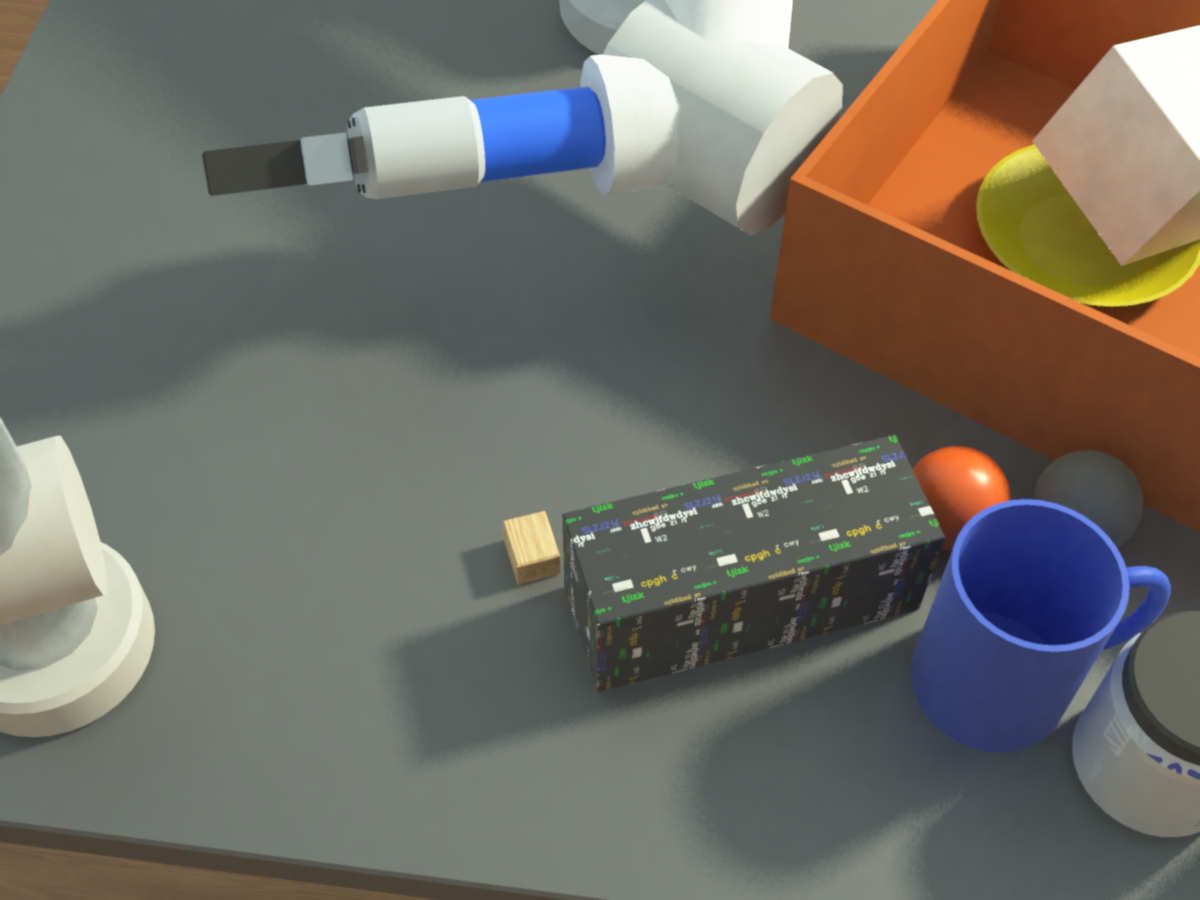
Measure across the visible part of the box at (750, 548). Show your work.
True size ~ 9.6 cm
Opposite edges: (731, 473), (776, 645)
Size in pixels = sqrt((776 - 731)**2 + (645 - 473)**2) = 178 px
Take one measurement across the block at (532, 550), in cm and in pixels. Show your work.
True size ~ 3.5 cm
Opposite edges: (523, 516), (540, 578)
Size in pixels = sqrt((540 - 523)**2 + (578 - 516)**2) = 64 px
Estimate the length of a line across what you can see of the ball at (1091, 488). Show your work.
True size ~ 5.3 cm
Opposite edges: (1050, 464), (1140, 516)
Size in pixels = sqrt((1140 - 1050)**2 + (516 - 464)**2) = 104 px
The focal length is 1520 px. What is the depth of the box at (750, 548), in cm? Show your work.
Depth = focal length * true size / size in pixels = 1520 * 9.6 / 178 = 82.0 cm
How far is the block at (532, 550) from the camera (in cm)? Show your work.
Depth = focal length * true size / size in pixels = 1520 * 3.5 / 64 = 83.1 cm
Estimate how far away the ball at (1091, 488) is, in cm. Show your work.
Depth = focal length * true size / size in pixels = 1520 * 5.3 / 104 = 77.5 cm
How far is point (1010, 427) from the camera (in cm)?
87.8
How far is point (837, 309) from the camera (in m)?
0.892
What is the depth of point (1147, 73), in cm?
86.0
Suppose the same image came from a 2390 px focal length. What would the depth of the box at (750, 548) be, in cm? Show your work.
Depth = focal length * true size / size in pixels = 2390 * 9.6 / 178 = 128.9 cm
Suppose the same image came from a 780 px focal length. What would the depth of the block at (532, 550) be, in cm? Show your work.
Depth = focal length * true size / size in pixels = 780 * 3.5 / 64 = 42.7 cm
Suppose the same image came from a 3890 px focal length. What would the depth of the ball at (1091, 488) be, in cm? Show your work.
Depth = focal length * true size / size in pixels = 3890 * 5.3 / 104 = 198.2 cm
